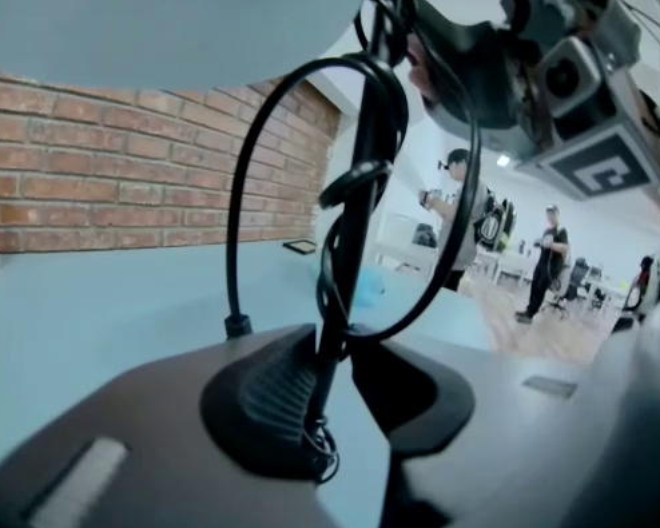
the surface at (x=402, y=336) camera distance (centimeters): 38.3
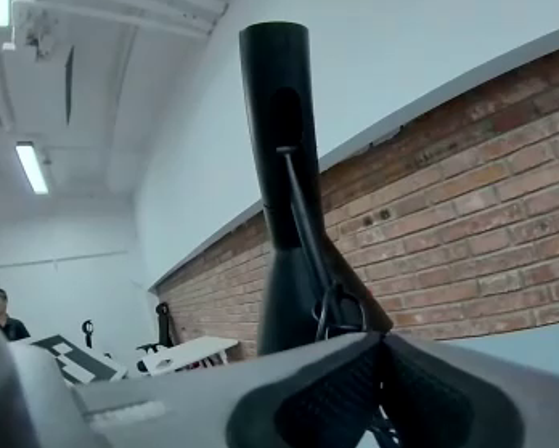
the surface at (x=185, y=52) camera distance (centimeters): 193.7
